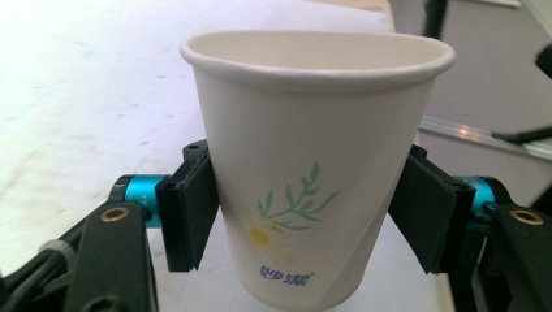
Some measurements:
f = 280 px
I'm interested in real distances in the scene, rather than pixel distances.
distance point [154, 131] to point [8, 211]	0.095 m
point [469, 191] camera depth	0.066 m
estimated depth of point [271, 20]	0.352 m
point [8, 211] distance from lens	0.164 m
